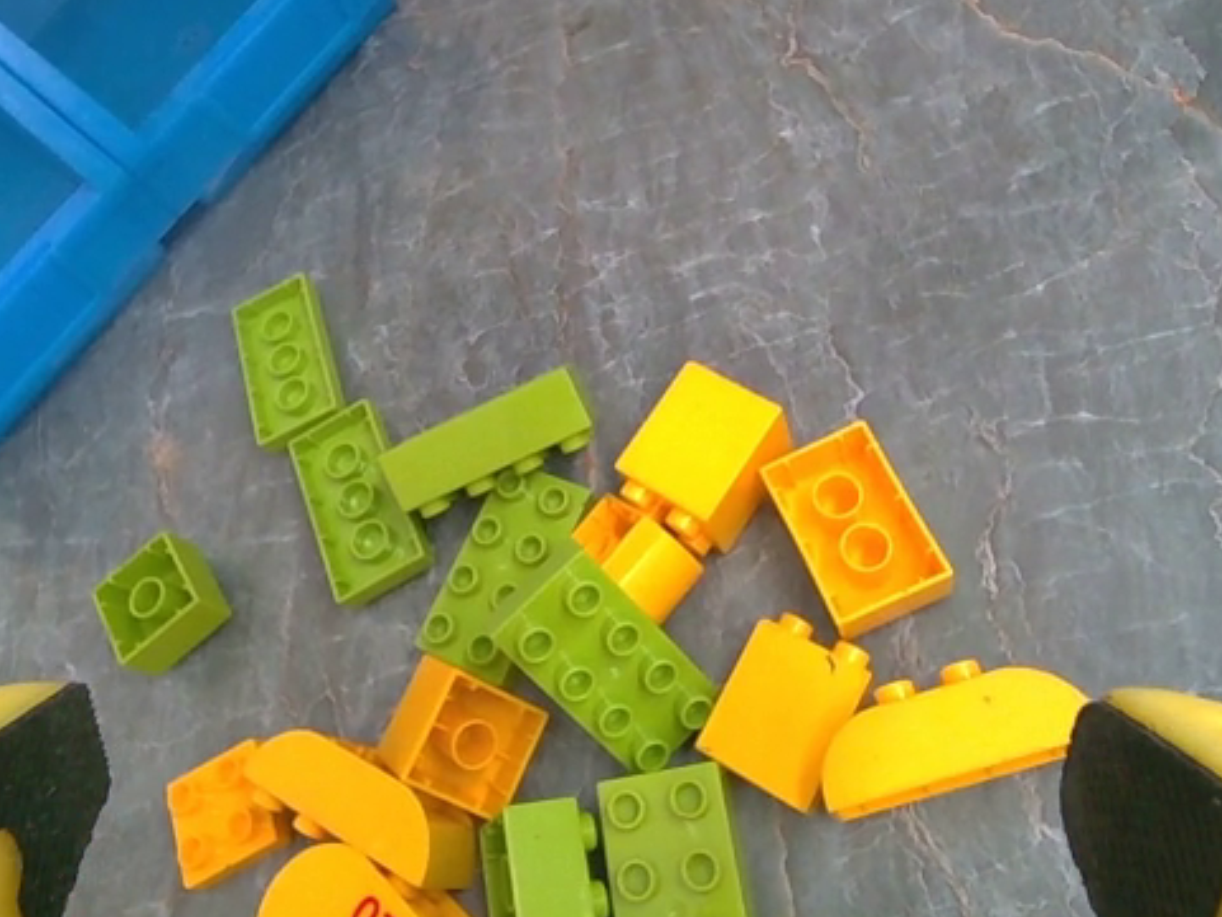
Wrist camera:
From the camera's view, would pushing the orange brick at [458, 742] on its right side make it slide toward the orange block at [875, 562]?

No

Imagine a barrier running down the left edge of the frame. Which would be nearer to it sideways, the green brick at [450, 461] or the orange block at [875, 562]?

The green brick

